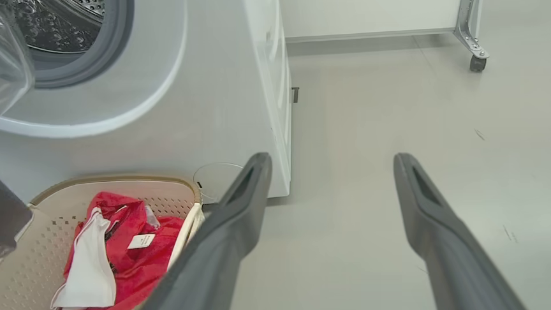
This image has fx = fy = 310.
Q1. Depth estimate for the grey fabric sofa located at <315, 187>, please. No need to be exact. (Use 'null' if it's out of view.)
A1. null

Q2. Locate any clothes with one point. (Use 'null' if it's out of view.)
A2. <129, 262>

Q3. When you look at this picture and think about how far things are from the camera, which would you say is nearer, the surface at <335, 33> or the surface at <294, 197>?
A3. The surface at <294, 197>.

